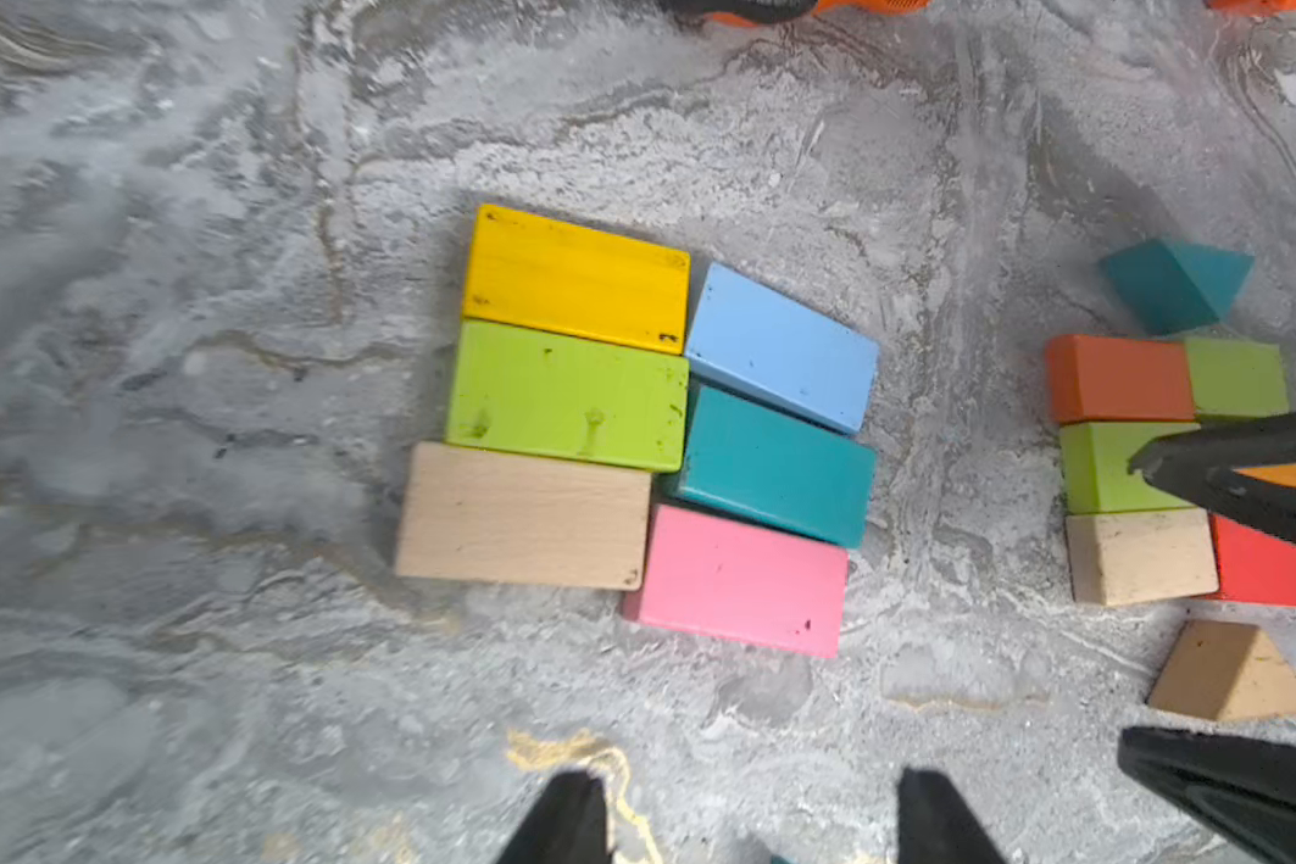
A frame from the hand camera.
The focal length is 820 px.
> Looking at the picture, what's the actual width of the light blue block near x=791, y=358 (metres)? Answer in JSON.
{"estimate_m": 0.025}
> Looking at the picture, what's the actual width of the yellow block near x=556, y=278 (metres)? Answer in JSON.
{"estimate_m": 0.023}
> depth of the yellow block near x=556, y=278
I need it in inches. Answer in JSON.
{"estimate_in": 7.0}
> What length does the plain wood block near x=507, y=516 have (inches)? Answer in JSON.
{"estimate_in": 1.9}
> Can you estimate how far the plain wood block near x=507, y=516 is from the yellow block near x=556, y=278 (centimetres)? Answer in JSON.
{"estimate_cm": 4.8}
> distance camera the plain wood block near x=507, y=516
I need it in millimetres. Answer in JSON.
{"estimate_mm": 166}
